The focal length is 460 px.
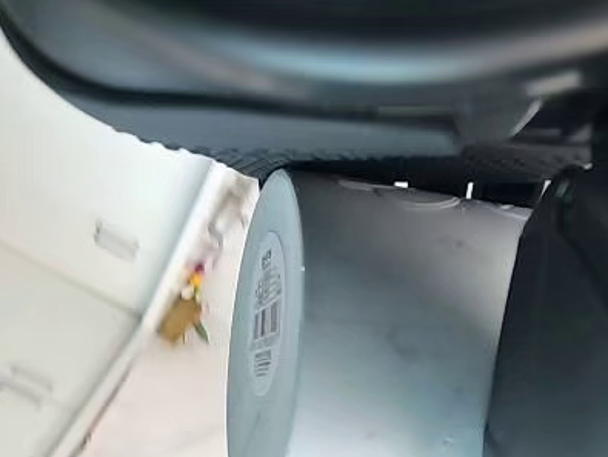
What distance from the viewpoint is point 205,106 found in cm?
6.1

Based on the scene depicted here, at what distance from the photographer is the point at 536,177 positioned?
8.0 centimetres

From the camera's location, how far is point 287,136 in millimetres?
65

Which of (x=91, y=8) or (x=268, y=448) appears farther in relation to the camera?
(x=268, y=448)

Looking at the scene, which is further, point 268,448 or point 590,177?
point 268,448

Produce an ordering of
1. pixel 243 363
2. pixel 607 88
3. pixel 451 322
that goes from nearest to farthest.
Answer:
pixel 607 88 < pixel 451 322 < pixel 243 363

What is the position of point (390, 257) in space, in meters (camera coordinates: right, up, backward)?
(0.013, -0.005, -0.071)

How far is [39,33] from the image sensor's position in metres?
0.06

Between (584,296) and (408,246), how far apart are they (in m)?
0.03

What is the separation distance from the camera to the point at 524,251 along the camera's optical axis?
58 millimetres

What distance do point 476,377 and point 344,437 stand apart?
2.2 cm

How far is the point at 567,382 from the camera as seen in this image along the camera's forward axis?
1.93 inches

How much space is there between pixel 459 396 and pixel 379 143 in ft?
0.13

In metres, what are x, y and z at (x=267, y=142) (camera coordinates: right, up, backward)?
(-0.005, 0.012, -0.069)

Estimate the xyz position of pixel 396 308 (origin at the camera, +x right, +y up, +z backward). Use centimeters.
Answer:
(1.4, -1.2, -6.8)

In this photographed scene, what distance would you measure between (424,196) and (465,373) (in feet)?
0.11

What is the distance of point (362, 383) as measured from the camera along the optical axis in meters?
0.07

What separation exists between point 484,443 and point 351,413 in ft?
0.07

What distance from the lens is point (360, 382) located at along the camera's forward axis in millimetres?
65

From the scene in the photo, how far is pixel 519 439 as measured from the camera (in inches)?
2.20

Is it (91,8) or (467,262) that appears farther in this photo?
(467,262)

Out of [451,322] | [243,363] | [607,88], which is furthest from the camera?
[243,363]
